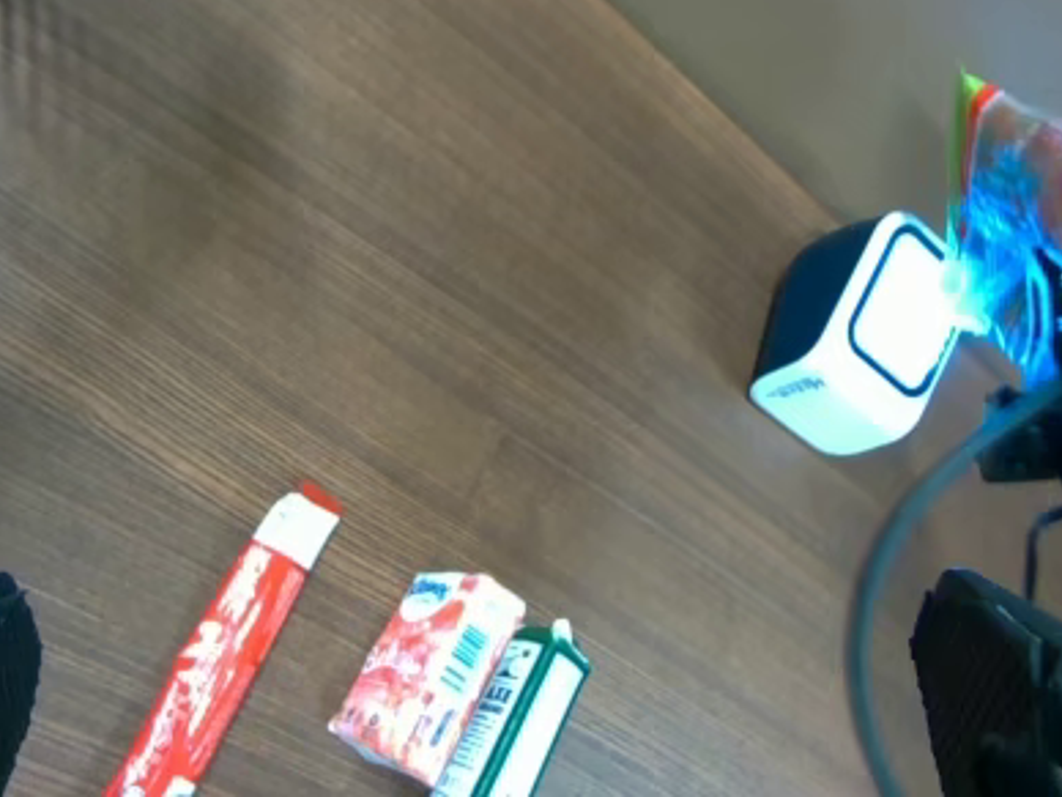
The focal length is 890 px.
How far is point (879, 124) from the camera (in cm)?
54.8
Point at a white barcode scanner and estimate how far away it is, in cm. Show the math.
Position in the image: (858, 327)
Endpoints: (805, 440), (915, 219)
Apparent size = √((915 − 805)² + (440 − 219)²) = 247 px
Physical size ≈ 14.2 cm
Distance = focal length × physical size ÷ apparent size = 890 × 14.2 ÷ 247 = 51.2 cm
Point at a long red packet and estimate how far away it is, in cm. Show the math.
Position in the image: (220, 658)
Endpoints: (196, 633), (259, 667)
Apparent size = √((259 − 196)² + (667 − 633)²) = 72 px
Physical size ≈ 2.7 cm
Distance = focal length × physical size ÷ apparent size = 890 × 2.7 ÷ 72 = 33.4 cm
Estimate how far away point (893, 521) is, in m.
0.567
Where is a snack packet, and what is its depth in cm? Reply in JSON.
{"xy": [403, 716], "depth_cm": 31.9}
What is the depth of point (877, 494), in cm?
56.6
